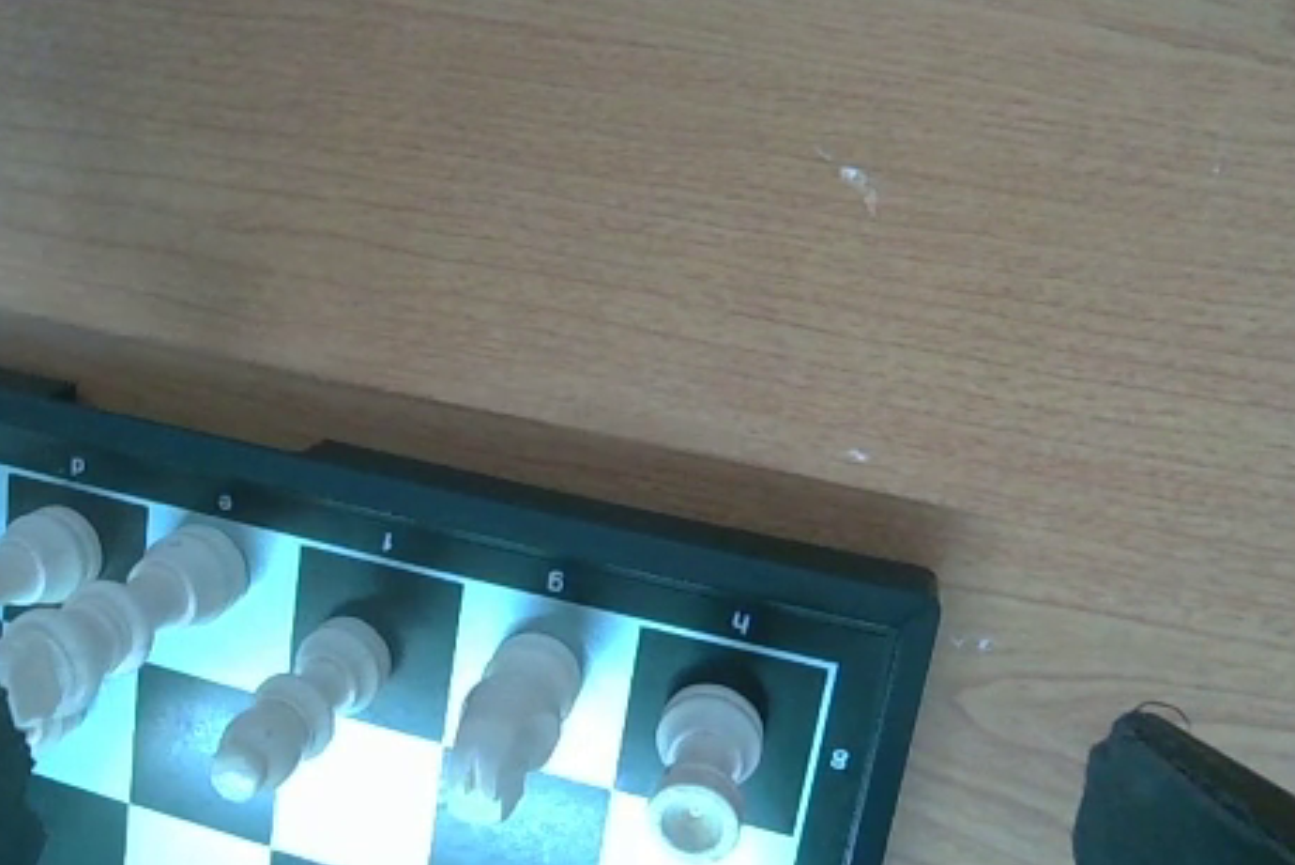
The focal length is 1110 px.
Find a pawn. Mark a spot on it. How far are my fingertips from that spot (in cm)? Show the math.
Where the fingertips would meet: pixel (562, 758), depth: about 9.5 cm
Pawn: pixel (344, 663), depth: about 18.9 cm
Ahead = object depth - fingertip depth = 18.9 - 9.5 = 9.4 cm
Right of the fingertips: about -3.6 cm
Down from the fingertips: about 1.7 cm
Distance = sqrt(ahead^2 + right^2 + down^2) = sqrt(9.4^2 + (-3.6)^2 + 1.7^2) = 10.2 cm
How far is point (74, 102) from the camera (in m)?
0.215
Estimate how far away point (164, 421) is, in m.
0.222
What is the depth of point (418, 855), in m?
0.204
